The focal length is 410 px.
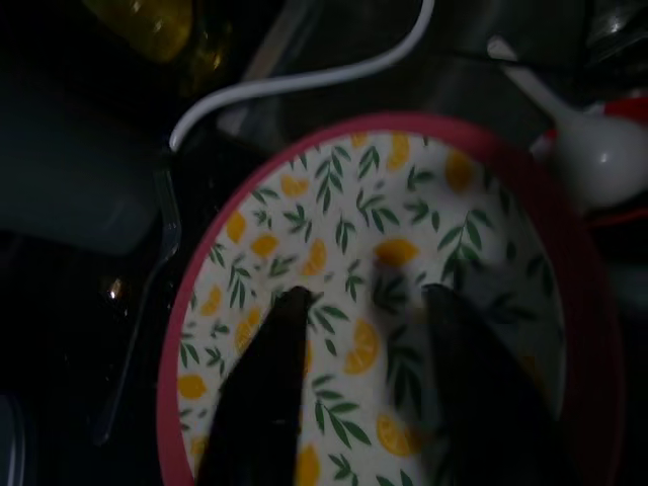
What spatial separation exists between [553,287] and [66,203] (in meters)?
0.30

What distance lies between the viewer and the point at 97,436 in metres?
0.24

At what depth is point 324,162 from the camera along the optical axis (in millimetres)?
205

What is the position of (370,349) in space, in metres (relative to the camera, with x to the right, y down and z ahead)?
(0.017, 0.043, 0.161)

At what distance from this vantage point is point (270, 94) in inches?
13.01

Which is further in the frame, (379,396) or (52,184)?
(52,184)

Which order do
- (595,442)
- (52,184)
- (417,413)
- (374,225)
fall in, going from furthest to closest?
(52,184) → (374,225) → (417,413) → (595,442)

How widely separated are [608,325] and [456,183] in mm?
72

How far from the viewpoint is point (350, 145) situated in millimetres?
196

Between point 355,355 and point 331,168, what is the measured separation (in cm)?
9.0

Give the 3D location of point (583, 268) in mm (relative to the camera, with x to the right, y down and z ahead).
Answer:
(74, 8, 118)

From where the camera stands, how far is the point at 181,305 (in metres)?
0.23

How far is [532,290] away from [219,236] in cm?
16.4

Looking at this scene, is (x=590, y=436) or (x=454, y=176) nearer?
(x=590, y=436)

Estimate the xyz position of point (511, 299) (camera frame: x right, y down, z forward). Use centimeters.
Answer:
(6.0, 1.9, 13.4)

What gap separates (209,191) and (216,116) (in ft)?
0.24

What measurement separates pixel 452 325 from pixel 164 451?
0.17 m

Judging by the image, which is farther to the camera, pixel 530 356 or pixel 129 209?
pixel 129 209

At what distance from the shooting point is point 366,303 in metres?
0.17

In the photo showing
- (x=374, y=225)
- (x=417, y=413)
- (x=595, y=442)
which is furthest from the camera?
(x=374, y=225)

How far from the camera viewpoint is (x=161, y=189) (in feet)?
0.98

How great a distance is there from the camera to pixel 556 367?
11.7 cm

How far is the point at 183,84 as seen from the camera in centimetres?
36.7
